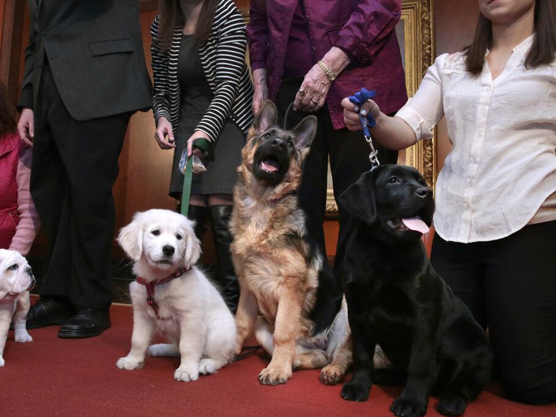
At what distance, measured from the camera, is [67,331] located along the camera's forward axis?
104 inches

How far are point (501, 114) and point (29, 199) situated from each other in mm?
2640

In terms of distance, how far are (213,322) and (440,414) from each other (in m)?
0.90

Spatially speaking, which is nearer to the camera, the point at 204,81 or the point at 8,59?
the point at 204,81

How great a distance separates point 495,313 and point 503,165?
533 mm

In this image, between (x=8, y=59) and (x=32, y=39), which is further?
(x=8, y=59)

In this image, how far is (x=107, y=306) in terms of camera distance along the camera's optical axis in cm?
283

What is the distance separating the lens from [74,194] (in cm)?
272

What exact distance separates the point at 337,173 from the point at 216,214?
28.6 inches

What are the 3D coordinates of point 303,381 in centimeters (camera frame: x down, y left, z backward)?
(66, -9, -209)

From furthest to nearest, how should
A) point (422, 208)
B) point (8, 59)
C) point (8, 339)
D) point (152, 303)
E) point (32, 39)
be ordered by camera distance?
point (8, 59), point (32, 39), point (8, 339), point (152, 303), point (422, 208)

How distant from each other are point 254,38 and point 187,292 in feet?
4.79

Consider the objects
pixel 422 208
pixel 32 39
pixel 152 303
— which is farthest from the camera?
pixel 32 39

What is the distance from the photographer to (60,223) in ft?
9.69

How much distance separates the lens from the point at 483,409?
1850 millimetres

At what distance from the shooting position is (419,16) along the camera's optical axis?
5700 millimetres

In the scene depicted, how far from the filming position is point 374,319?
1.87m

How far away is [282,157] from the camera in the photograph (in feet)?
7.52

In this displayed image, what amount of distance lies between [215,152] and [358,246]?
1187mm

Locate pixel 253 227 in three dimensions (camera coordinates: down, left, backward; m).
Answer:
(0.08, 0.11, -2.32)

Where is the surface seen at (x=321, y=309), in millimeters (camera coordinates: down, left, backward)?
(435, -185, -2395)

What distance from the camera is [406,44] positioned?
5.76 meters

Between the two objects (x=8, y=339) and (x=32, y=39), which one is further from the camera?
(x=32, y=39)
